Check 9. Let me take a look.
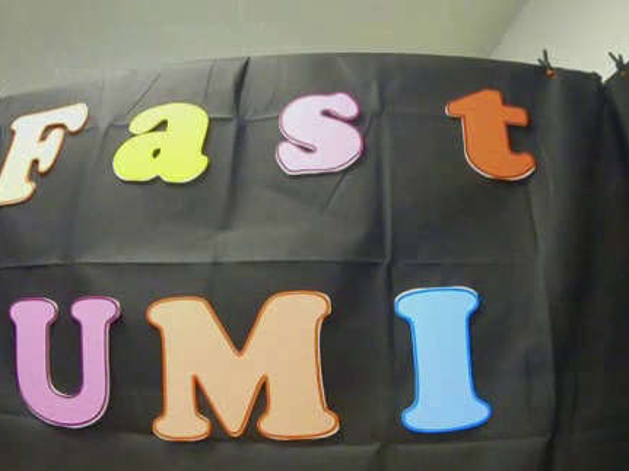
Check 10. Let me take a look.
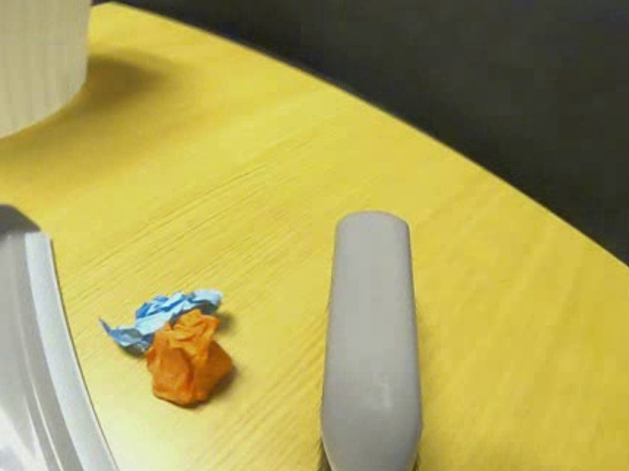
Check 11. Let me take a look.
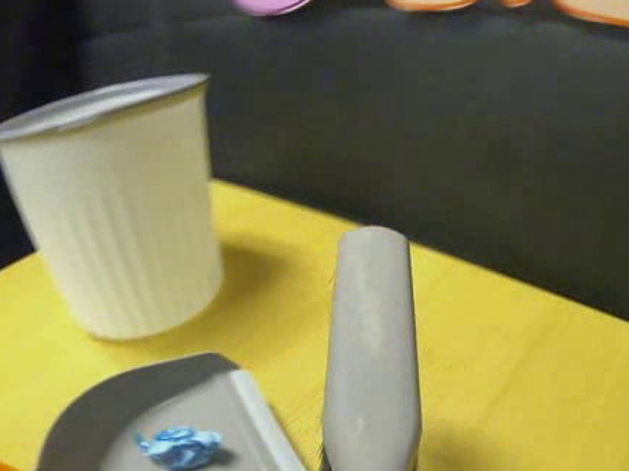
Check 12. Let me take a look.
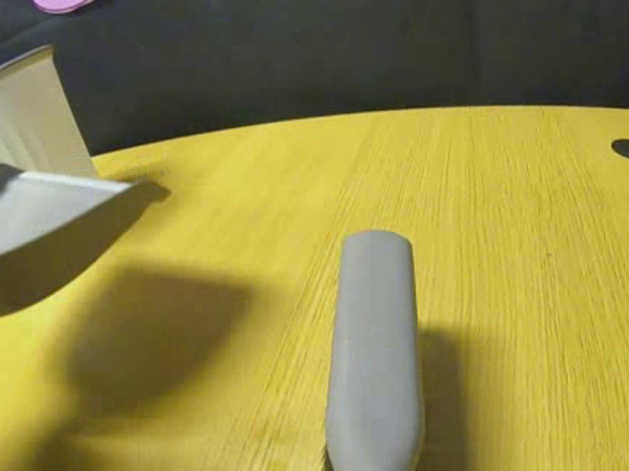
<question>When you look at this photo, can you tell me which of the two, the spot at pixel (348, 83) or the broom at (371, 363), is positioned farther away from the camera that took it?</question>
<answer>The spot at pixel (348, 83)</answer>
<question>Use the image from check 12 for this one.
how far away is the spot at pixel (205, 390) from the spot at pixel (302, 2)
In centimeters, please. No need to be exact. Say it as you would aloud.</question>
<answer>Fifty-four centimetres</answer>
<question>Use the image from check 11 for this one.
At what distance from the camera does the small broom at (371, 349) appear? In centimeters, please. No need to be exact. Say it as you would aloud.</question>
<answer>Fourteen centimetres</answer>
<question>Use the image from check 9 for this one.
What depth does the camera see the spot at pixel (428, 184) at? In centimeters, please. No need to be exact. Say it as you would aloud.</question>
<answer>Ninety-eight centimetres</answer>
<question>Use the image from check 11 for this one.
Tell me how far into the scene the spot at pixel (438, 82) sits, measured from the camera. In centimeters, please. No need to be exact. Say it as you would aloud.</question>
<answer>Forty-seven centimetres</answer>
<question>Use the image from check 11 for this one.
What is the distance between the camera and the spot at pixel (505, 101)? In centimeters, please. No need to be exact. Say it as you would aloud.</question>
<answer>Forty-four centimetres</answer>
